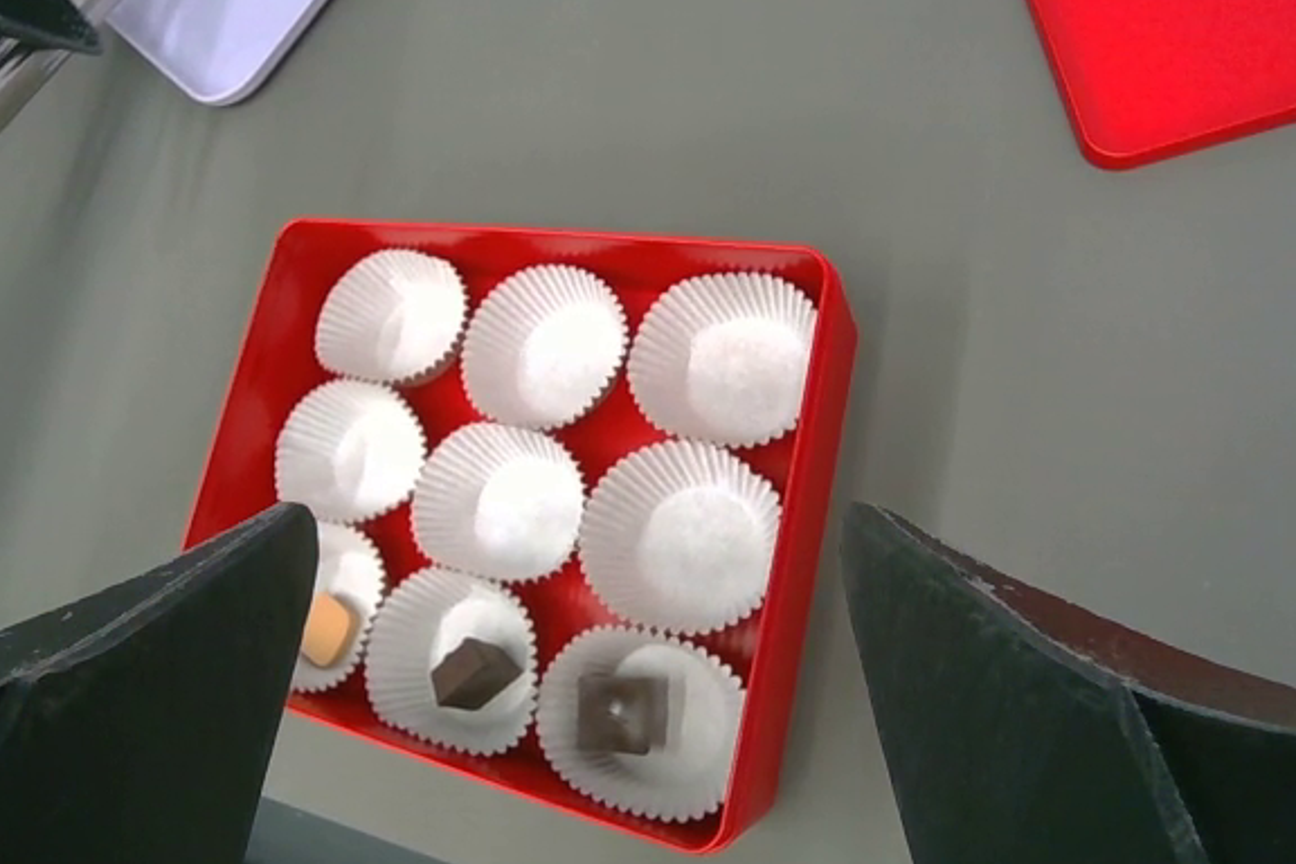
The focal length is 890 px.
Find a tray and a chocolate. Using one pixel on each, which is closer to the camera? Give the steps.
Tray: at (217, 16), depth ≈ 54.5 cm
Chocolate: at (475, 673), depth ≈ 34.1 cm
Compare the depths: 34.1 < 54.5
Closer to the camera: chocolate
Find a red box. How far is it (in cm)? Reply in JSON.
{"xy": [275, 372], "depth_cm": 39.8}
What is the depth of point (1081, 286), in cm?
31.9
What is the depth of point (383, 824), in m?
0.370
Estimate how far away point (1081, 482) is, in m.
0.303
